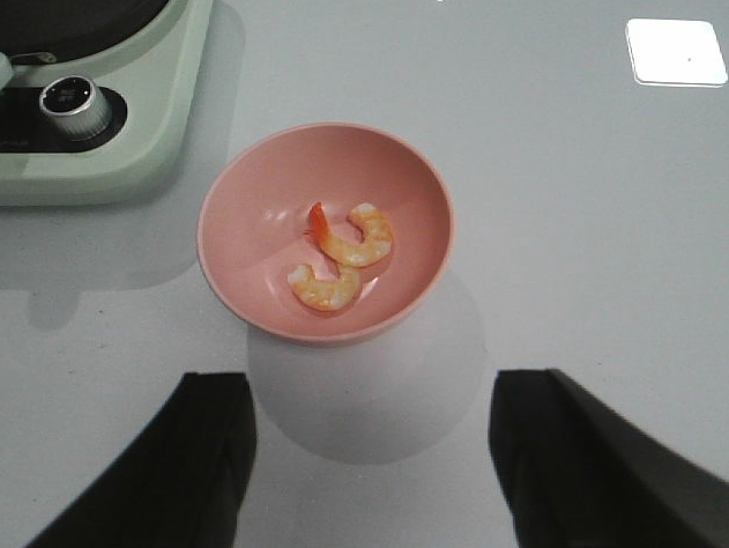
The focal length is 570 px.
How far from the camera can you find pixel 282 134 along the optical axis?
0.322 meters

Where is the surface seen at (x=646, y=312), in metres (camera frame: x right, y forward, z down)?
(0.163, 0.333, 0.022)

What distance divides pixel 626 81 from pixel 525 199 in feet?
0.436

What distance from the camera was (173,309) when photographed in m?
0.343

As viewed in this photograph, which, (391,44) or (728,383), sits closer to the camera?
(728,383)

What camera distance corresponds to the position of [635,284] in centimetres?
34.1

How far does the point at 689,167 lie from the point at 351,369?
26.0cm

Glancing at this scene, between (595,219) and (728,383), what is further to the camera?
(595,219)

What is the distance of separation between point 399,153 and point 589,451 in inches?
9.93

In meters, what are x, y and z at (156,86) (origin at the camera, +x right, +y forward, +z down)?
(-0.126, 0.344, -0.114)

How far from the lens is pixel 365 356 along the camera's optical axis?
32.6 centimetres

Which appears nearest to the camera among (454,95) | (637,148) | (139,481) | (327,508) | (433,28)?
(139,481)

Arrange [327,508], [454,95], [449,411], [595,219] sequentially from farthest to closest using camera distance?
[454,95] > [595,219] > [449,411] > [327,508]

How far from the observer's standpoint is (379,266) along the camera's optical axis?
1.102 ft

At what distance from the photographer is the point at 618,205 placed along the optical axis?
36.7 cm

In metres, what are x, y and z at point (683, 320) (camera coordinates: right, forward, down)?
(0.182, 0.330, 0.027)

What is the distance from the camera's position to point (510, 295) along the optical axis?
340mm

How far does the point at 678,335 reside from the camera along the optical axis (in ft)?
1.070

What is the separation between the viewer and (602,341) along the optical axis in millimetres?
326

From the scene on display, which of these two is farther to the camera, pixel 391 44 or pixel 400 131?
pixel 391 44

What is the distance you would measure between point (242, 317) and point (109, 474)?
0.187 m

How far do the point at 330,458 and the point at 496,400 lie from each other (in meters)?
0.208

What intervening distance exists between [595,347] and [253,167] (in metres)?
0.218
